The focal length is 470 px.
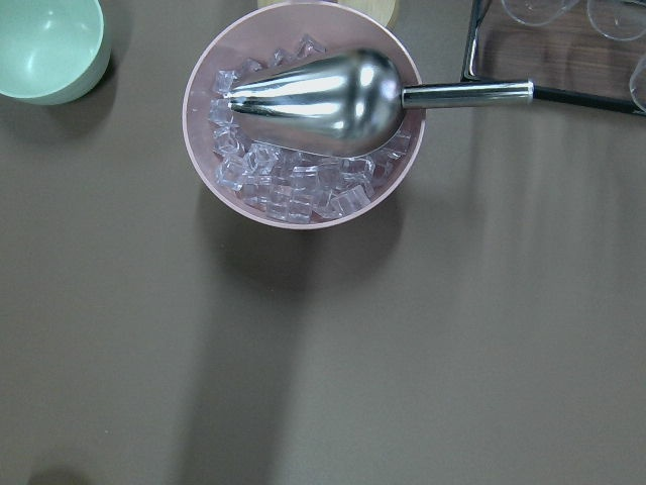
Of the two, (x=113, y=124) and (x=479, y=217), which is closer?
(x=479, y=217)

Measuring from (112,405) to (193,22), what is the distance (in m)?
0.398

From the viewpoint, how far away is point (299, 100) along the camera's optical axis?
1.211ft

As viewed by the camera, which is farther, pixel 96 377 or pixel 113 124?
pixel 113 124

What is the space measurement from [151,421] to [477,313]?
1.044 feet

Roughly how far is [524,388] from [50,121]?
53.8 cm

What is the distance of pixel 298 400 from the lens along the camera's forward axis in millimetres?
429

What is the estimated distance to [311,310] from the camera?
443 mm

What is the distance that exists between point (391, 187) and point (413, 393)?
19.4cm

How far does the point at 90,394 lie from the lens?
436 mm

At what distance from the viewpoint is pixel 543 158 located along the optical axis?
0.462 metres

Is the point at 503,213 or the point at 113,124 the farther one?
the point at 113,124

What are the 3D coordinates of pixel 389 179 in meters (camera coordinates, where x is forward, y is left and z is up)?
(0.394, -0.055, 0.052)

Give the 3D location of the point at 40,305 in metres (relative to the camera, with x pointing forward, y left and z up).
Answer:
(0.453, 0.275, -0.063)

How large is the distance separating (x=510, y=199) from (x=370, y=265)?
15.1 centimetres

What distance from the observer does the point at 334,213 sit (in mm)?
402

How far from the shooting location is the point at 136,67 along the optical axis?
495 millimetres

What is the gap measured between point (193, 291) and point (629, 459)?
0.423m

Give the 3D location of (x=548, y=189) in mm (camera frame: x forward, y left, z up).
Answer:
(456, -219, 50)

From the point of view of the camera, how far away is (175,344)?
44.2cm

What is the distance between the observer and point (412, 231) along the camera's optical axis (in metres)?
0.453
